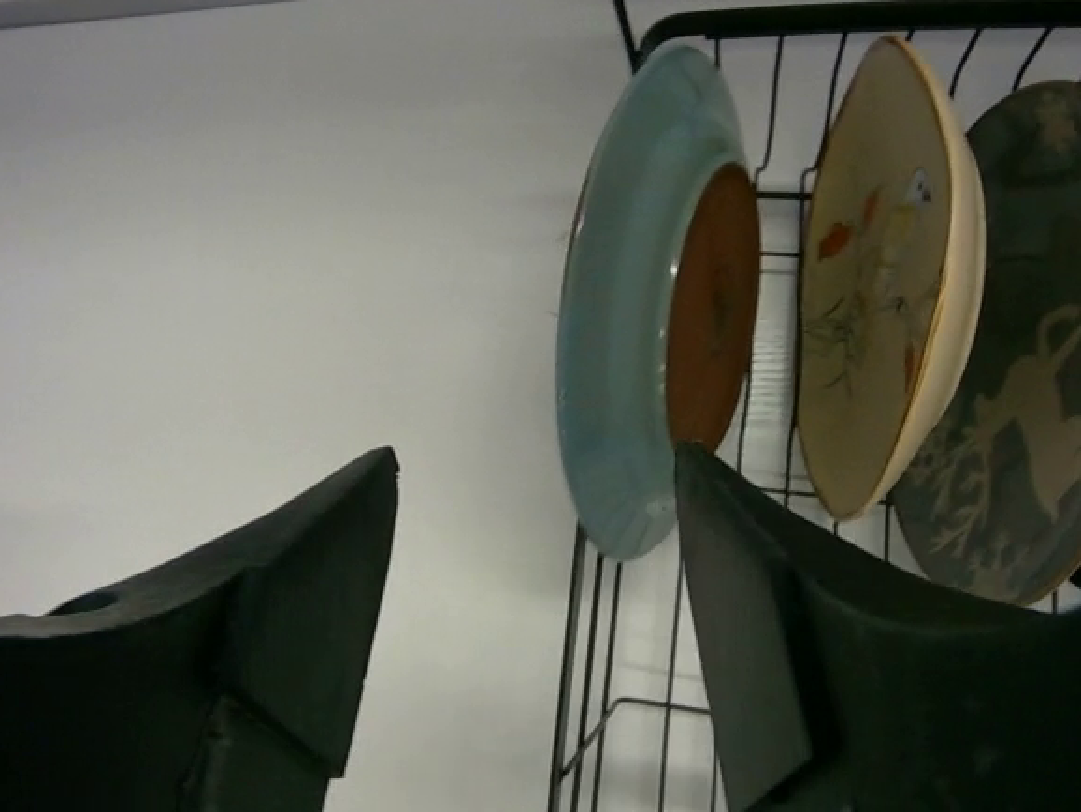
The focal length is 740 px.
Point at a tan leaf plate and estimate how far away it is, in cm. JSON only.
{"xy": [885, 270], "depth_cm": 31.7}
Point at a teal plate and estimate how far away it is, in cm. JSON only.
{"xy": [618, 317], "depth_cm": 24.7}
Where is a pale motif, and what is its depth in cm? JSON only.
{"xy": [1040, 391], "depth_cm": 27.9}
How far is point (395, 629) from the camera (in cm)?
42.6
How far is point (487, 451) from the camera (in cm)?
43.7
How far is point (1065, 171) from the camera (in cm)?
26.5
